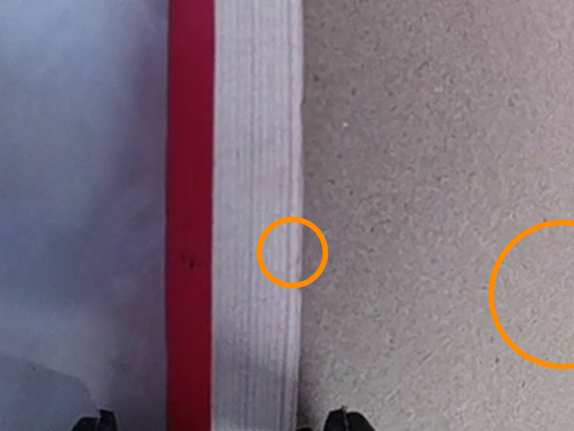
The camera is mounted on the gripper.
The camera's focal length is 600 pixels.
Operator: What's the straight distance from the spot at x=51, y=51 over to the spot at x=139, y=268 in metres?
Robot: Roughly 0.038 m in a straight line.
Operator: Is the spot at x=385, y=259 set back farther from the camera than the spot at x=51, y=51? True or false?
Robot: True.
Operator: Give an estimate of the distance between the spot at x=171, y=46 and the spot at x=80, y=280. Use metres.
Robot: I'd say 0.042 m.
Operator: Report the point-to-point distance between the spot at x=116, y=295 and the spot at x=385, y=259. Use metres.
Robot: That's roughly 0.053 m.
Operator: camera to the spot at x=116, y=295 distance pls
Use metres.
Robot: Roughly 0.097 m from the viewpoint.
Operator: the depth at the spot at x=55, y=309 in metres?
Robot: About 0.091 m.
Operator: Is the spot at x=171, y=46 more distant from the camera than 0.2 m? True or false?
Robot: False.
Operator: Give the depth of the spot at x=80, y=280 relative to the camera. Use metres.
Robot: Somewhere near 0.093 m.
